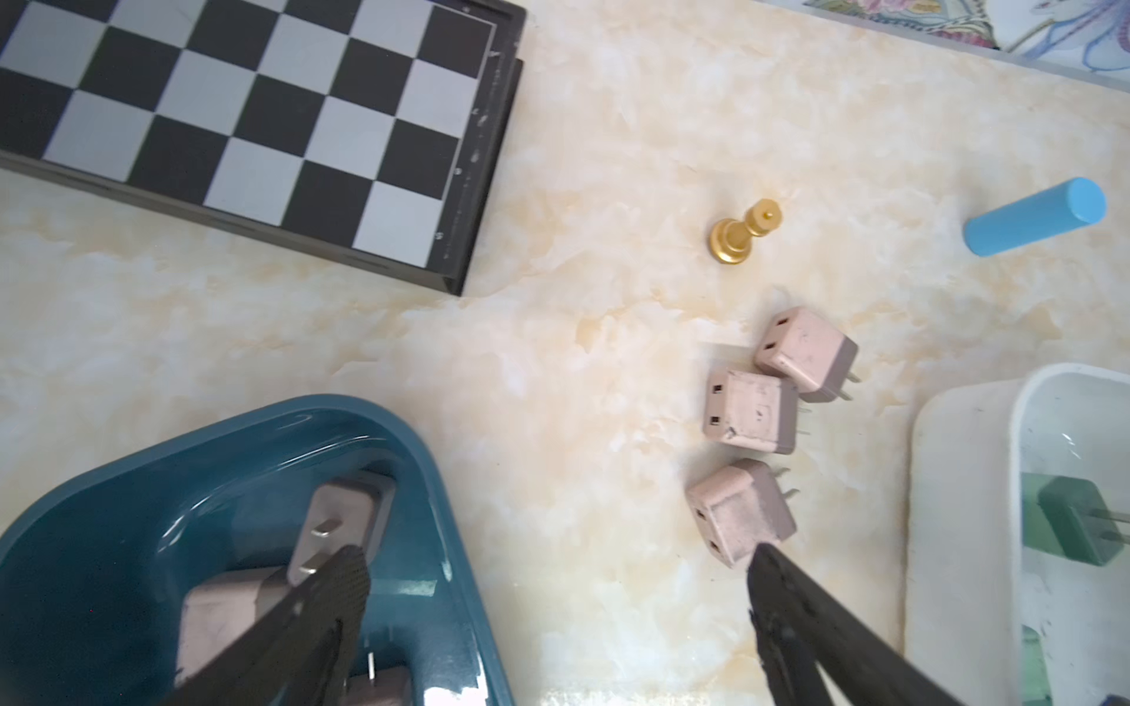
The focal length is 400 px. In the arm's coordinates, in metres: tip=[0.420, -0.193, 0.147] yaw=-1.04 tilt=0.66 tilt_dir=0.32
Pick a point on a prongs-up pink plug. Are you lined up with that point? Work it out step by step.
Prongs-up pink plug: pixel (342, 519)
Spot straight below the gripper: (524, 483)
Gap right in the image ≈ -0.082 m
Gap up in the image ≈ -0.007 m
Image right, in the arm's axes = (cos(yaw), sin(yaw)) = (cos(-1.04), sin(-1.04)) = (0.506, -0.862)
Image up, in the arm's axes = (-sin(yaw), cos(yaw)) = (0.862, 0.506)
Move = gap right · image right + gap up · image up = -0.082 · (0.506, -0.862) + (-0.007) · (0.862, 0.506) = (-0.048, 0.067) m
New position = tip + move = (0.420, -0.193) + (-0.048, 0.067) = (0.372, -0.126) m
Length of the move = √((-0.048)² + 0.067²) = 0.082 m
Lined up (within 0.02 m)? 0.082 ≥ 0.02, so no
